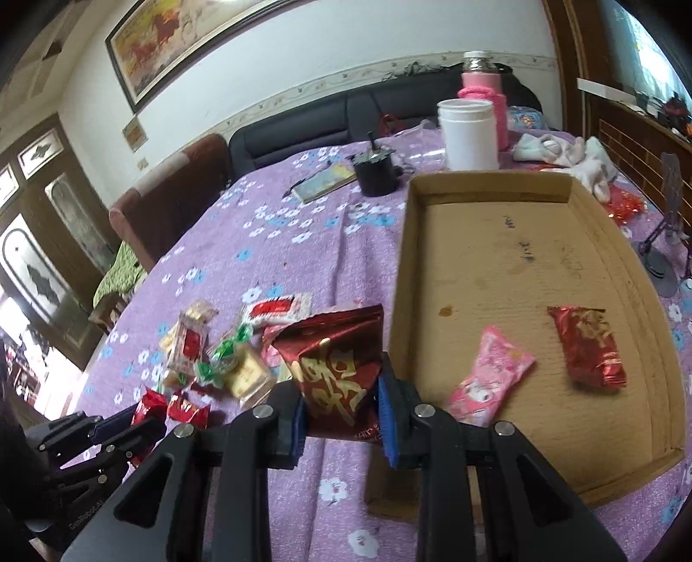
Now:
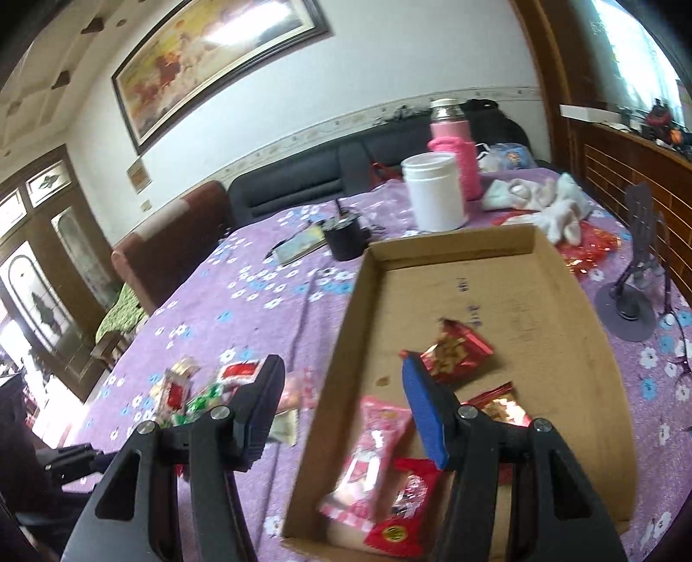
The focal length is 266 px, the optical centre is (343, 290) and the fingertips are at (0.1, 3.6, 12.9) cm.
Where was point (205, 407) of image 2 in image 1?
[233, 352]
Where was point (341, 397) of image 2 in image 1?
[405, 327]
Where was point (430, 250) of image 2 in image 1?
[477, 187]
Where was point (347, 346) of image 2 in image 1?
[407, 272]
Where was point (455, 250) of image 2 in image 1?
[501, 189]
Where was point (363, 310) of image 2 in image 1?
[413, 240]
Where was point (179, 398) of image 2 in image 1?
[196, 346]
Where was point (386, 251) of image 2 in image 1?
[433, 184]
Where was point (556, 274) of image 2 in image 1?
[595, 223]
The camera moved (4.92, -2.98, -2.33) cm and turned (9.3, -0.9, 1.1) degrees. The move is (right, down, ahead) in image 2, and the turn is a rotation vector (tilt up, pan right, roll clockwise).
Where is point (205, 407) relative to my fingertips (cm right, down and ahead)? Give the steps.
Match in image 1: (233, 352)
Lens distortion: too large to triangulate
Estimated depth ≈ 21.9 cm
Right of the camera ≈ -13.7 cm
Down from the camera ≈ 11.6 cm
From the fingertips = (right, down, depth) - fingertips = (-13.7, 11.6, 21.9) - (0.1, 3.6, 12.9) = (-13.8, 8.0, 9.0) cm
Would the fingertips close on that exact spot? no
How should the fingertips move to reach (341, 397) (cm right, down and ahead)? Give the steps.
Match in image 1: (405, 327)
Lens distortion: small
Corrected for the turn = (405, 327) rotated by (-9.3, 0.9, -1.1) degrees = (413, 371)
Shift in x = 413 - 341 = 72 px
Pixels from centre = 413 - 343 = 70 px
Depth = (focal length * move right - pixels from centre * move ahead) / shift = (266 * 4.92 - 70 * (-2.33)) / 72 = (1308.72 - (-163.1)) / 72 = 1471.82 / 72 = 20.4 cm
Right of the camera ≈ -0.2 cm
Down from the camera ≈ 8.7 cm
From the fingertips = (right, down, depth) - fingertips = (-0.2, 8.7, 20.4) - (0.1, 3.6, 12.9) = (-0.3, 5.1, 7.5) cm
Would the fingertips close on that exact spot? no
